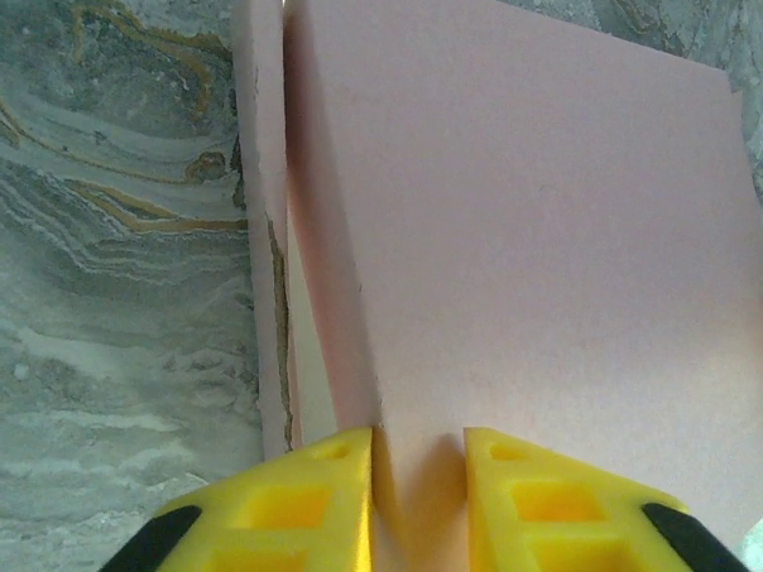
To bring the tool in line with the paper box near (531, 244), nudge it right.
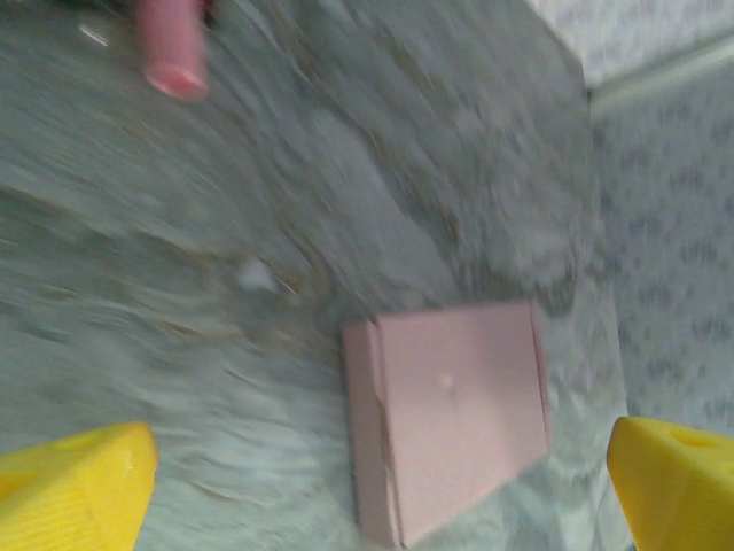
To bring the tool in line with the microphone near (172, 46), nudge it left.
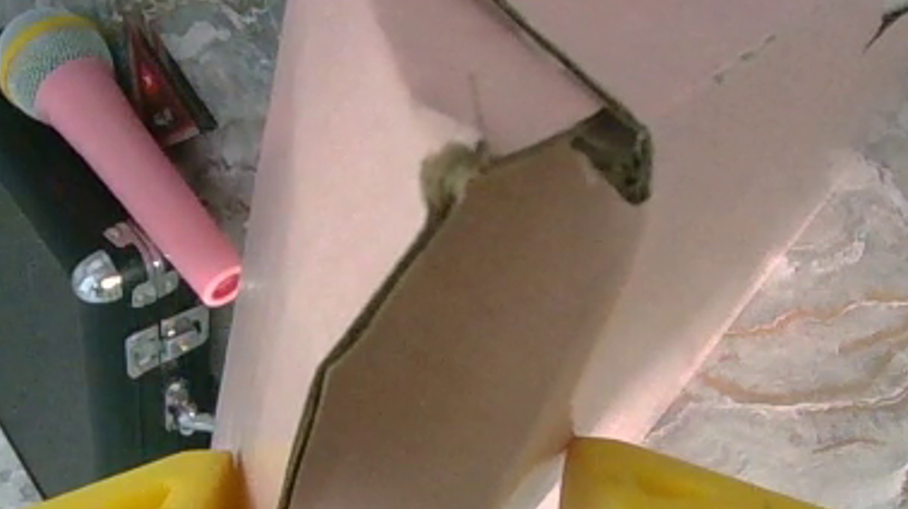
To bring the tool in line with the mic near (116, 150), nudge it left.
